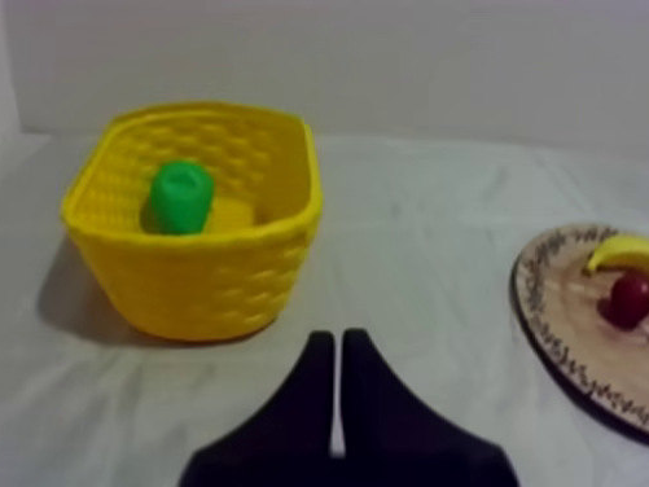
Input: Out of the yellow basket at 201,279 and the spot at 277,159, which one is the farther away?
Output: the spot at 277,159
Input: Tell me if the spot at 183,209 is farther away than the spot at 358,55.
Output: no
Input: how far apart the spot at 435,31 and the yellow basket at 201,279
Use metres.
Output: 0.501m
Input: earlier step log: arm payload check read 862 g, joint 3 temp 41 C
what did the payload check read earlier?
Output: 862 g
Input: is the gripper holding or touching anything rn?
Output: no, nothing
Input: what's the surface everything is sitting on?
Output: white cloth-like surface
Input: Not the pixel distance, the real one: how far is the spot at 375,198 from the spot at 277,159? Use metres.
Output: 0.134m
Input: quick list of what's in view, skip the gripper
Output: basket, green object, round plate, toy banana, small red fruit
